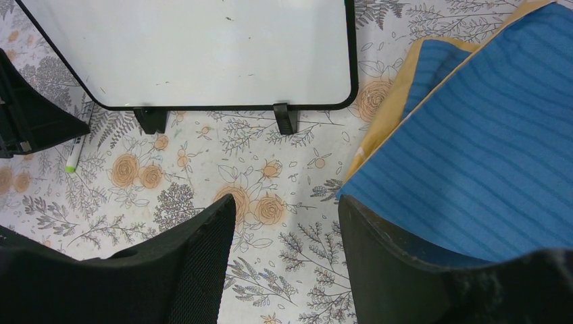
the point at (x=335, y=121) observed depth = 27 centimeters.
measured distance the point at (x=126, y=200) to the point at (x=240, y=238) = 15 centimeters.
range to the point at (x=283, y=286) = 26 centimeters.
